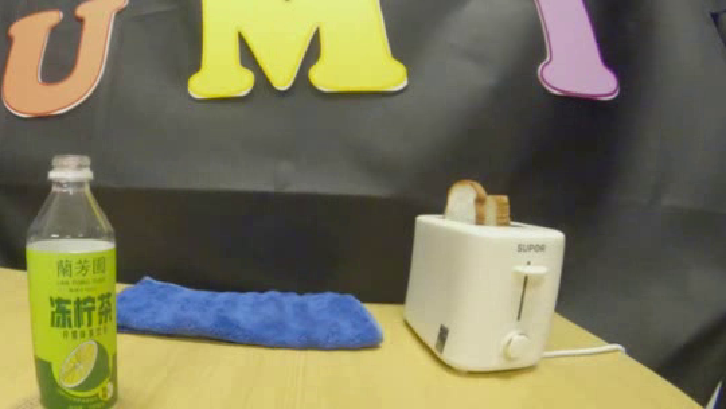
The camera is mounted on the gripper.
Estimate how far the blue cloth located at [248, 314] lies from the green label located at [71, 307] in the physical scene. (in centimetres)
31.5
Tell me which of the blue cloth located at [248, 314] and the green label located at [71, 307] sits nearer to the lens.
green label
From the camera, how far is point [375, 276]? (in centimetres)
64.2
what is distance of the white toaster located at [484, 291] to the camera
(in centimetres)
40.5
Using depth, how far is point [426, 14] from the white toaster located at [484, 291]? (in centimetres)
48.1
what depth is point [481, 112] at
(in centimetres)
61.7
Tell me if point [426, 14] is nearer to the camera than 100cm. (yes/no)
Yes
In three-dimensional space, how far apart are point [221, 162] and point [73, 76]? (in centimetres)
37.3
